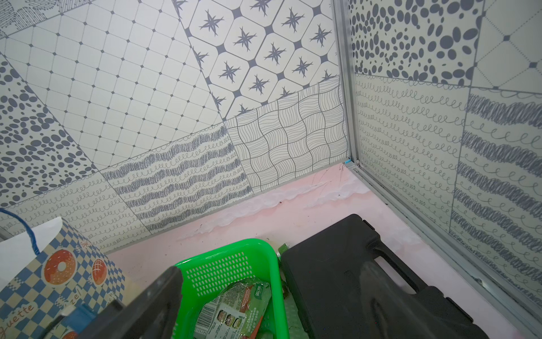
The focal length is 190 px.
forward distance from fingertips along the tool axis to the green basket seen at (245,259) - 210 millimeters.
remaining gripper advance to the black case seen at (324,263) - 168 millimeters.
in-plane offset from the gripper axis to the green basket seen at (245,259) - Left 50 millimeters, down 252 millimeters.
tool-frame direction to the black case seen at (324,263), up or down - Down.
